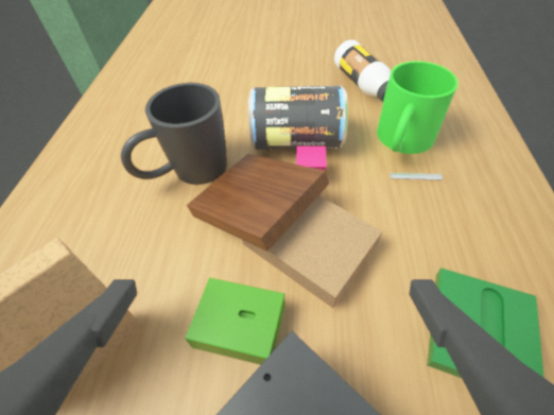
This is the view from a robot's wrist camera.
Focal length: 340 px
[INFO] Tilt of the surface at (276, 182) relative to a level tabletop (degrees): 20
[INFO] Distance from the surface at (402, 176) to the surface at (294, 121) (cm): 14
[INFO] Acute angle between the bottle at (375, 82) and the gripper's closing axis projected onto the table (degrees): 66
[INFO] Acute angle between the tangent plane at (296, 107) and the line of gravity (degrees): 57
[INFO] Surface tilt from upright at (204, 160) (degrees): 5
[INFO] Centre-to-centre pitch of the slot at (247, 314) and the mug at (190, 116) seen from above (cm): 20
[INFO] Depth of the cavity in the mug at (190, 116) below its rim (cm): 9
